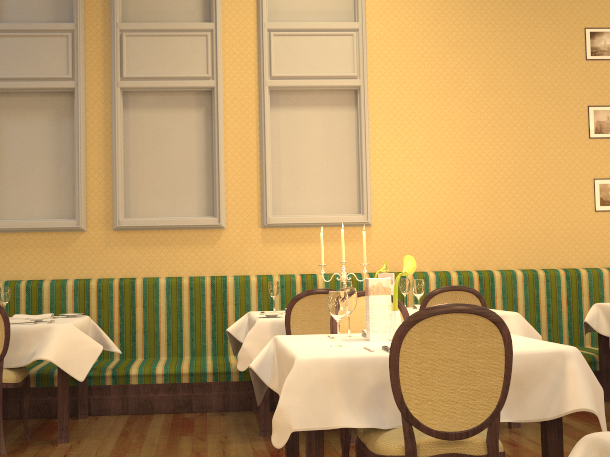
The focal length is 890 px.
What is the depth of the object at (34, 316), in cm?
643.3
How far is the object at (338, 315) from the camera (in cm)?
367.5
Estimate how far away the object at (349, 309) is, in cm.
415.8
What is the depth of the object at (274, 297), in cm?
657.3
